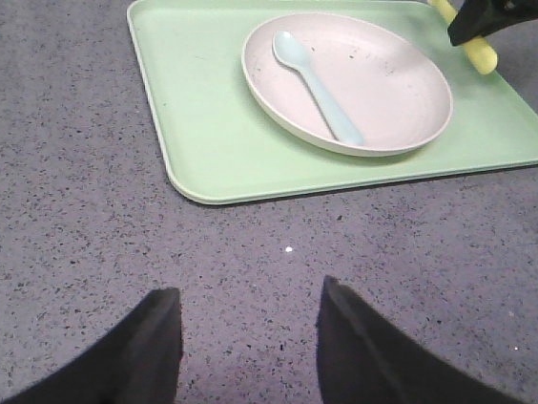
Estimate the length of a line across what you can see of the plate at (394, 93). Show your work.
True span ≈ 19.4 cm
Edges: (242, 50), (450, 119)
Span in pixels = √((450 - 242)² + (119 - 50)²) = 219 px
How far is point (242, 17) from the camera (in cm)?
50.5
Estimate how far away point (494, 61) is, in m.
0.43
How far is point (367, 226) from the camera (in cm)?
36.1
